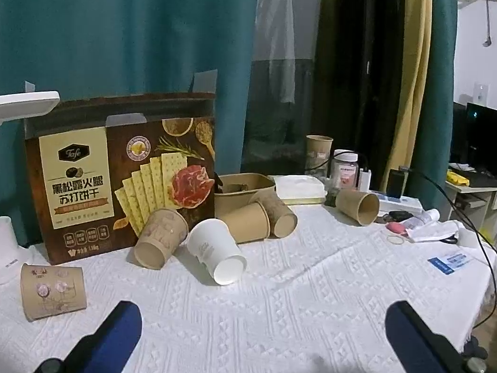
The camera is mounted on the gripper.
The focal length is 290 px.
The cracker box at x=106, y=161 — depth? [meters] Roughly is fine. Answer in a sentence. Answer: From the viewpoint of this photo, the cracker box at x=106, y=161 is 0.40 m away.
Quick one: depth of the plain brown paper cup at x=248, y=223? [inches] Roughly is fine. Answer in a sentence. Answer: The camera sees the plain brown paper cup at x=248, y=223 at a depth of 20 in.
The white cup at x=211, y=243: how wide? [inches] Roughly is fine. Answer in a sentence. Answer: The white cup at x=211, y=243 measures 2 in across.
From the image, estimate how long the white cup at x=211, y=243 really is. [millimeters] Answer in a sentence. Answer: In real life, the white cup at x=211, y=243 is about 101 mm long.
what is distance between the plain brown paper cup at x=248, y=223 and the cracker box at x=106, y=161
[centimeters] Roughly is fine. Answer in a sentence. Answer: The segment joining the plain brown paper cup at x=248, y=223 and the cracker box at x=106, y=161 has a length of 26 cm.
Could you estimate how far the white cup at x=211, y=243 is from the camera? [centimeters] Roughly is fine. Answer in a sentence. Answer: Seen from the camera, the white cup at x=211, y=243 lies at a depth of 41 cm.
